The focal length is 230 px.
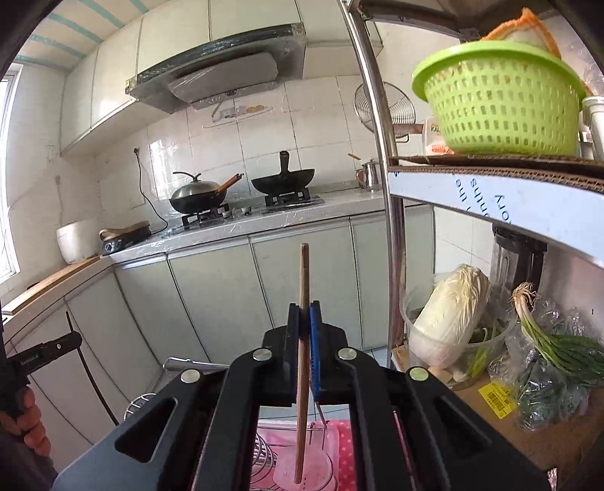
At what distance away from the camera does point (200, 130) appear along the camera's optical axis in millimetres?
1247

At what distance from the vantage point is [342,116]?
4.147ft

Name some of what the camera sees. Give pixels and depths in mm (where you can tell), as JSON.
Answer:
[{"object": "green basket", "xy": [498, 102]}, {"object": "light wooden chopstick", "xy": [303, 363]}, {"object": "pink tray", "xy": [332, 446], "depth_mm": 282}]

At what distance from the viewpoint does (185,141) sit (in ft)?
4.14

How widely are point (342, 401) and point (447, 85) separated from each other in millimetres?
230

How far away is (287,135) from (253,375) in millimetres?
1431

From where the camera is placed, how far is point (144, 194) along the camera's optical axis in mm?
1336

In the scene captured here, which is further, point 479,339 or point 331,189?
point 331,189

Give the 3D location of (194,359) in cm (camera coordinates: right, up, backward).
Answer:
(-60.0, -61.0, -108.0)

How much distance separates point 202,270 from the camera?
0.92 m

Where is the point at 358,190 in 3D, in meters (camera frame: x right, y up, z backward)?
(0.291, 0.310, -1.176)

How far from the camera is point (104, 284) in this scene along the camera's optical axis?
814mm

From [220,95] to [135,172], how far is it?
808 mm

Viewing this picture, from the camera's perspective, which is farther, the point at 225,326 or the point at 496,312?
the point at 225,326

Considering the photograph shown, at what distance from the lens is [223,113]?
4.023 feet

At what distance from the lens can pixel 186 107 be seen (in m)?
1.19

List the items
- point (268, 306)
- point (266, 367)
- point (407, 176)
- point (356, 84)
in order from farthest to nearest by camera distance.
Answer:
point (356, 84), point (268, 306), point (407, 176), point (266, 367)

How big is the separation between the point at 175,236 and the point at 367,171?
0.94 m
